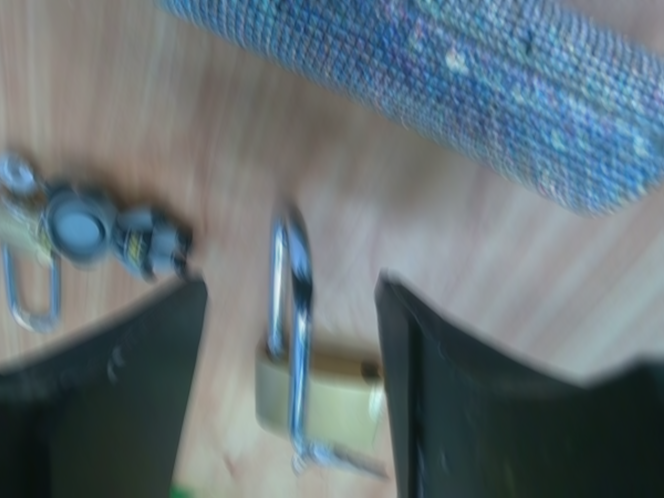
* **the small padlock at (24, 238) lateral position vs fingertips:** Left: 10.9 cm.
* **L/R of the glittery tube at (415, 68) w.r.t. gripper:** Right.
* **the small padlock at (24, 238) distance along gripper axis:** 3.9 cm.
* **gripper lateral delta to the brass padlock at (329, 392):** Right: 1.6 cm.
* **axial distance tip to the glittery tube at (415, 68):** 0.9 cm.
